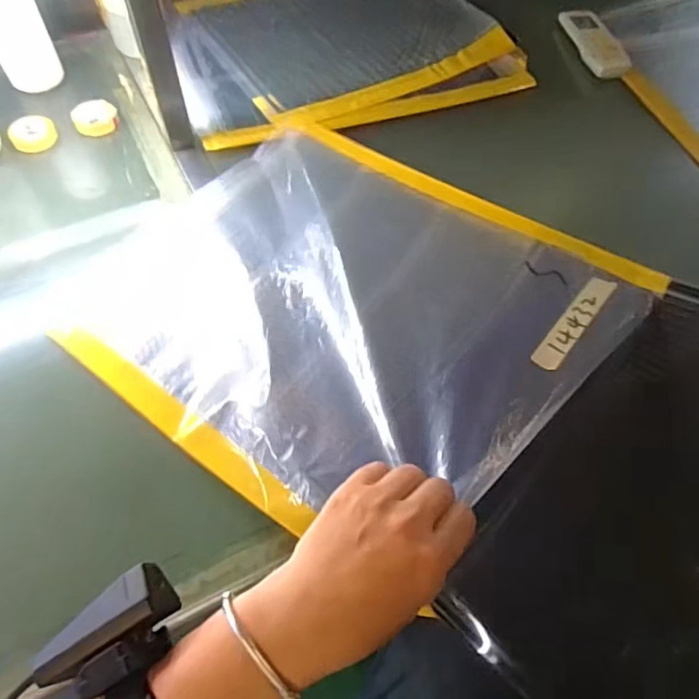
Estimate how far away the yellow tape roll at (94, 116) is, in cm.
66.4
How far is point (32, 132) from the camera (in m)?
0.638
